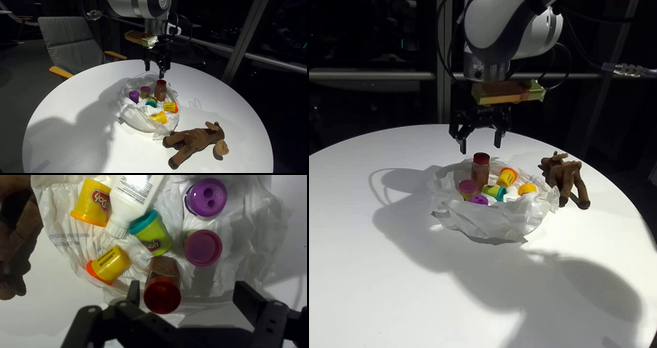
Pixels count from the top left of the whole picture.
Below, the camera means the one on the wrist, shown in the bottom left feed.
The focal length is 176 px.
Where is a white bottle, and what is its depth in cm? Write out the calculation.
Position in the image: (131, 203)
Edges: (110, 191), (147, 210)
Apparent size = sqrt((147 - 110)**2 + (210 - 191)**2) = 42 px
Actual size ~ 5.6 cm
Depth = focal length * actual size / apparent size = 176 * 5.6 / 42 = 23.5 cm
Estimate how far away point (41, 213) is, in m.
0.243
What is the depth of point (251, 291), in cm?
13.4
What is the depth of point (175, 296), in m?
0.200
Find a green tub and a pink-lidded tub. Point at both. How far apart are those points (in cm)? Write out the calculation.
Green tub: at (157, 236), depth ~ 25.1 cm
Pink-lidded tub: at (203, 248), depth ~ 24.5 cm
Offset in the image plane ~ 6.6 cm
Depth offset = 25.1 - 24.5 = 0.6 cm
Total distance = sqrt(offset in the image plane**2 + depth offset**2) = sqrt(6.6**2 + 0.6**2) = 6.6 cm
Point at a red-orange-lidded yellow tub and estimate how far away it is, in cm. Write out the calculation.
Position in the image: (114, 263)
Edges: (95, 277), (123, 250)
Apparent size = sqrt((123 - 95)**2 + (277 - 250)**2) = 39 px
Actual size ~ 6.0 cm
Depth = focal length * actual size / apparent size = 176 * 6.0 / 39 = 27.1 cm
